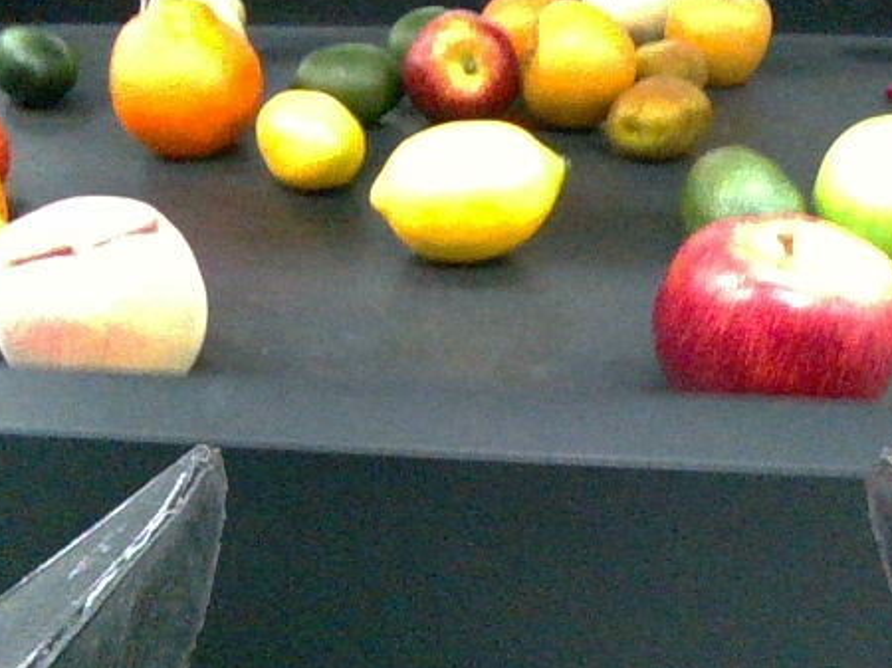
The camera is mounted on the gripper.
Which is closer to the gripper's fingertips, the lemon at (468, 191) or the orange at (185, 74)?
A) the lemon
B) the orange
A) the lemon
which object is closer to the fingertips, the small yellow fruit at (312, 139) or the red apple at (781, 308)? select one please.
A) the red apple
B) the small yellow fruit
A) the red apple
